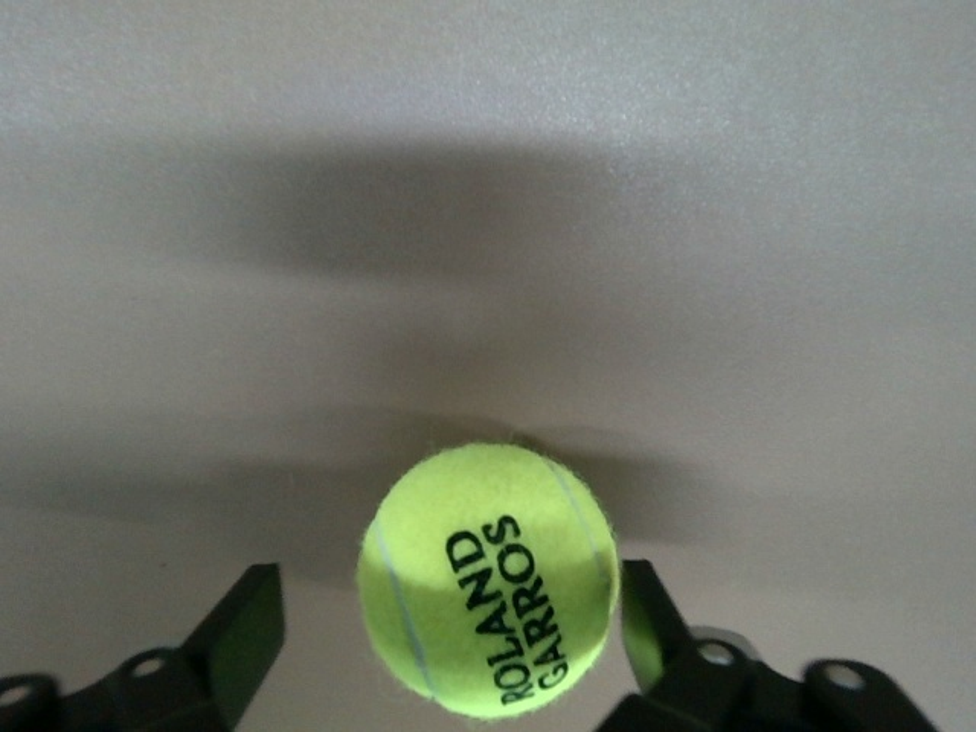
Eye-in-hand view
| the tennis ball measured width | 6.3 cm |
